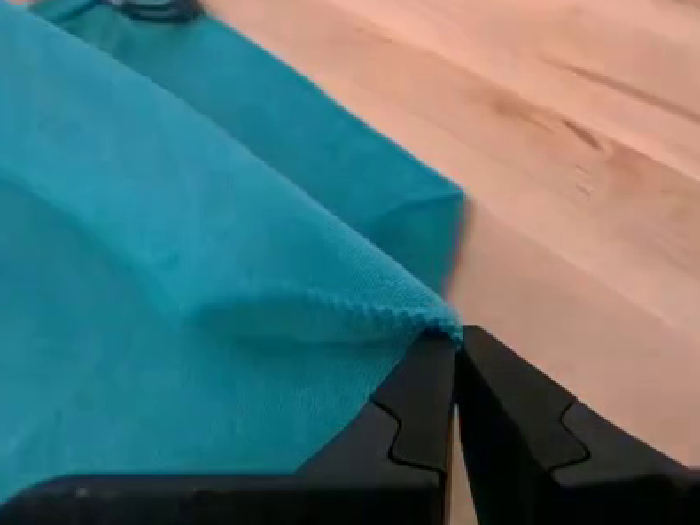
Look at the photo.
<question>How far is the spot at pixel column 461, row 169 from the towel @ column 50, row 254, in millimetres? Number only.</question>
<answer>170</answer>
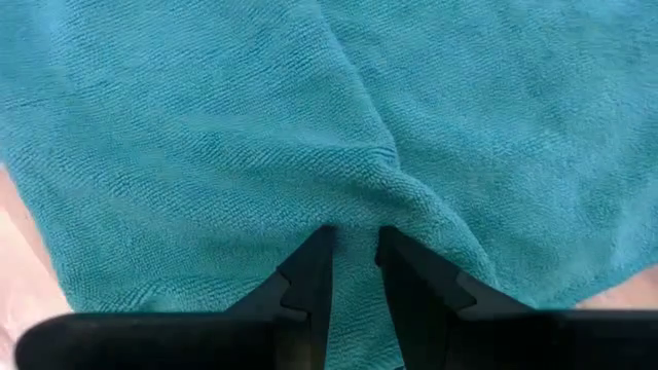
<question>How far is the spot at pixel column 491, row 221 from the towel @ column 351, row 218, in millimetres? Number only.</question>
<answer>50</answer>
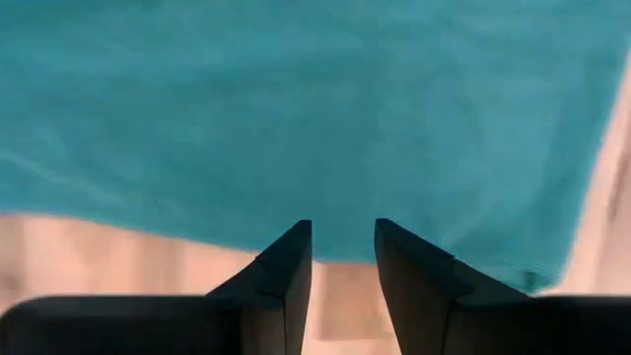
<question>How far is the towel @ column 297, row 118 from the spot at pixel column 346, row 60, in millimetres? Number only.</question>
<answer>39</answer>
